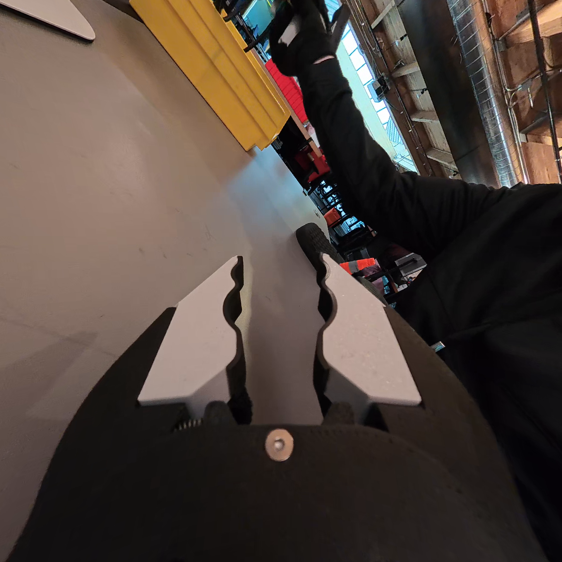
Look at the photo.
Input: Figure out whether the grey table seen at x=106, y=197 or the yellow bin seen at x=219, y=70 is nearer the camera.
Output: the grey table
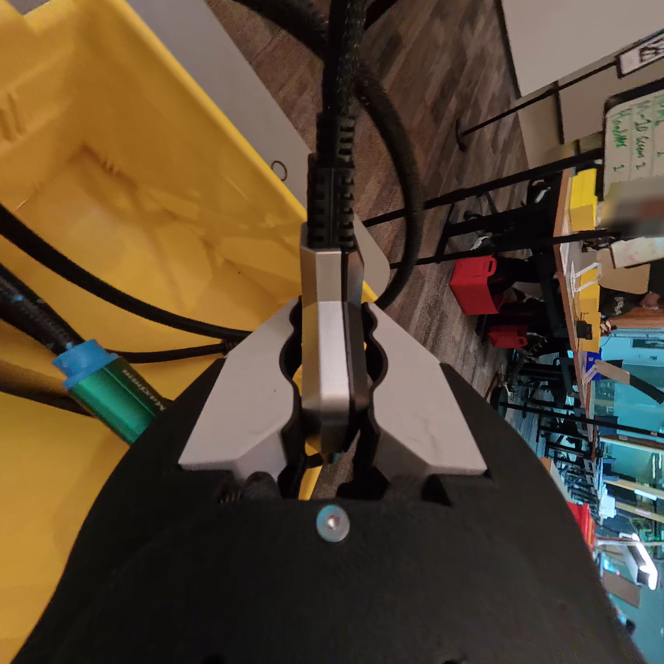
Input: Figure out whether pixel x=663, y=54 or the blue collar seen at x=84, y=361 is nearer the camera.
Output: the blue collar seen at x=84, y=361
